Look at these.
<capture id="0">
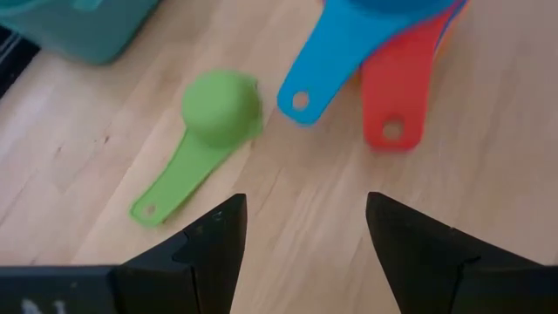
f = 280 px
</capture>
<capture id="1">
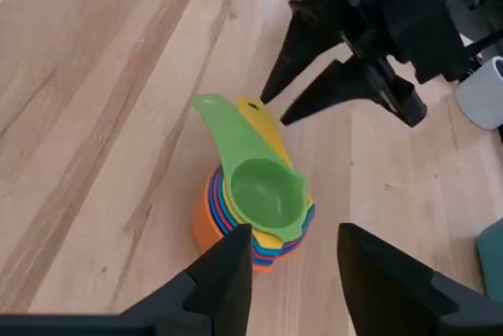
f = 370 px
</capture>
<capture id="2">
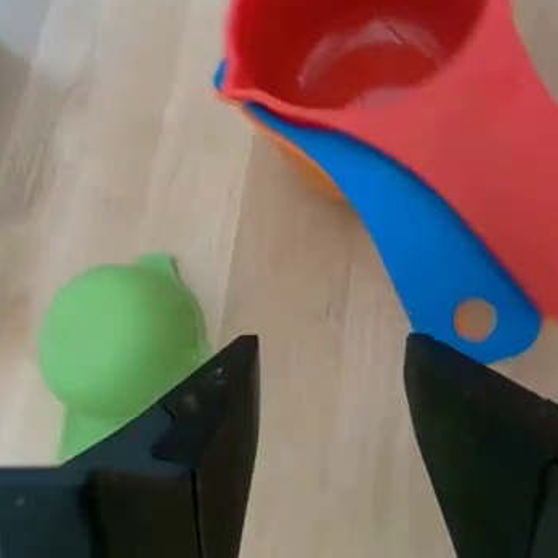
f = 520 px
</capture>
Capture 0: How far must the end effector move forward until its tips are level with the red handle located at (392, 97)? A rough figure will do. 5 centimetres
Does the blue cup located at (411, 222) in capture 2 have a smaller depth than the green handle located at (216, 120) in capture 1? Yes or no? yes
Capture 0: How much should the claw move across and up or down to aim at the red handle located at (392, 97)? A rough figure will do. right: 5 centimetres, up: 4 centimetres
